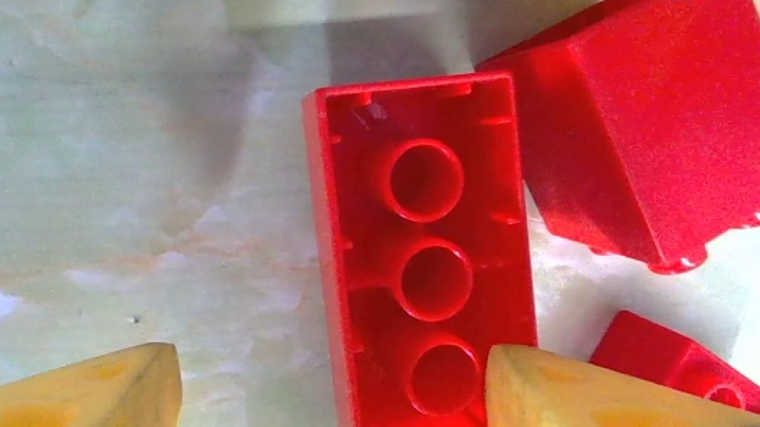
Using the gripper's own axes, the move from the fingertips to the upside-down red lego at (426, 276) is 1.6 centimeters right, 1.0 centimeters up and 0.4 centimeters forward.
